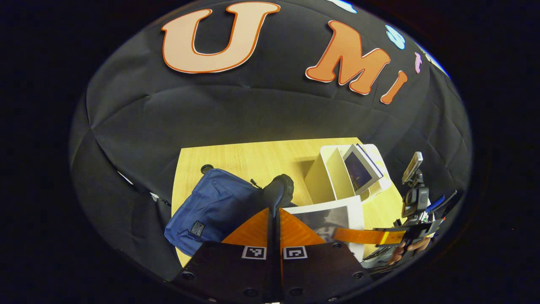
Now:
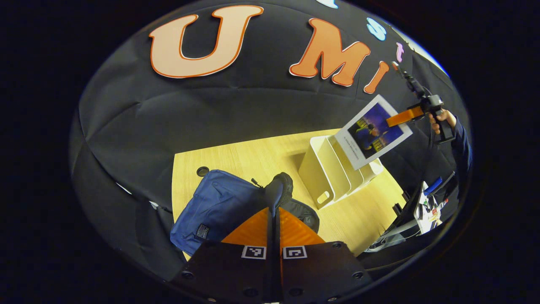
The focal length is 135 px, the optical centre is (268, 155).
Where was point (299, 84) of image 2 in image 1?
[314, 89]
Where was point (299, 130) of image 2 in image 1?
[310, 136]
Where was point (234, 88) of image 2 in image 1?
[246, 87]
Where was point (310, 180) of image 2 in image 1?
[315, 189]
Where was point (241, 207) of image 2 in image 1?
[239, 210]
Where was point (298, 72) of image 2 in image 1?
[314, 76]
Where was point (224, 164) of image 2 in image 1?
[229, 163]
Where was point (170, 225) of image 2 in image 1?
[167, 219]
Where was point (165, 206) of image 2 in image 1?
[166, 199]
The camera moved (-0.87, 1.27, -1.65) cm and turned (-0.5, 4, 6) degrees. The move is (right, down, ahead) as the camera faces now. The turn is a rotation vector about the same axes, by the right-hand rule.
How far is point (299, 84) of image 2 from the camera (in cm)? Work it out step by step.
In image 1: (314, 89)
Lens distortion: too large to triangulate
Depth by eye ≈ 46.1 cm
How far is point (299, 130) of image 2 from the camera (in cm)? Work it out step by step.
In image 1: (310, 136)
Lens distortion: small
Without the rotation = (310, 136) rotated by (0.5, -4, -6) degrees = (298, 131)
Shift in x = 298 − 299 = -1 px, too small to triangulate
Depth by eye ≈ 76.5 cm
